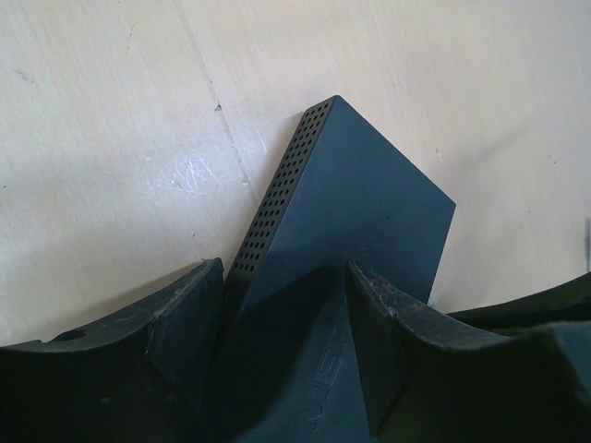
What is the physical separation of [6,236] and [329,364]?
0.411ft

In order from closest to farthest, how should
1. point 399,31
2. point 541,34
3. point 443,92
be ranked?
1. point 399,31
2. point 443,92
3. point 541,34

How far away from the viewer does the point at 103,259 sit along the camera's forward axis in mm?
129

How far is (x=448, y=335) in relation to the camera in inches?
2.80

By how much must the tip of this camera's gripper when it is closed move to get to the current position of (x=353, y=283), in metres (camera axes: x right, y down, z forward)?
(0.026, 0.004, -0.020)

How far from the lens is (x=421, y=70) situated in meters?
0.23

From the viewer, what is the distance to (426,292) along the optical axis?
7.28 inches

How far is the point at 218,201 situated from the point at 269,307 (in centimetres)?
5.0

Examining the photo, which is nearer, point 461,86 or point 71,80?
point 71,80

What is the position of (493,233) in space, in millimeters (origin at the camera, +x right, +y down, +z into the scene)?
(149, 5, 273)

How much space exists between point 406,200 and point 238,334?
0.337 feet

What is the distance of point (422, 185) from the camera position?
0.18 m

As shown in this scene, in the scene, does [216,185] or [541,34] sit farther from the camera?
[541,34]

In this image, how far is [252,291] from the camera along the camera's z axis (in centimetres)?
13.4

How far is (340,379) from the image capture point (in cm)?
15.4

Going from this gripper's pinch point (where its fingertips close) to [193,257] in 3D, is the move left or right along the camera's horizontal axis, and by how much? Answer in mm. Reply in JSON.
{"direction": "left", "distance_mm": 37}

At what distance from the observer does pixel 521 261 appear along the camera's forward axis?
0.968 ft

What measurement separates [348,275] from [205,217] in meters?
0.06

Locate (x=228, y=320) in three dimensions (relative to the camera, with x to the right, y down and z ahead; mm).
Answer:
(-26, 35, 134)

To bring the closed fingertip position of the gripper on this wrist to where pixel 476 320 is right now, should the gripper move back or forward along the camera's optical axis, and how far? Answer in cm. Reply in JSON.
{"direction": "forward", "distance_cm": 4.6}

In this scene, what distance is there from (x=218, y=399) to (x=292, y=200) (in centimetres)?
7.8

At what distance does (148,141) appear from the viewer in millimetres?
138

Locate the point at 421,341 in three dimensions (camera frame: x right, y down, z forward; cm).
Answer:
(2.1, 2.0, 6.2)

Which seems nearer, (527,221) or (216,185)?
(216,185)

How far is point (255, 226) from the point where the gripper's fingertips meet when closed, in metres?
0.02

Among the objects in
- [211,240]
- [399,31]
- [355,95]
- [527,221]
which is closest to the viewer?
[211,240]

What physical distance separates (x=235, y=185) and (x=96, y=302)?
7.0cm
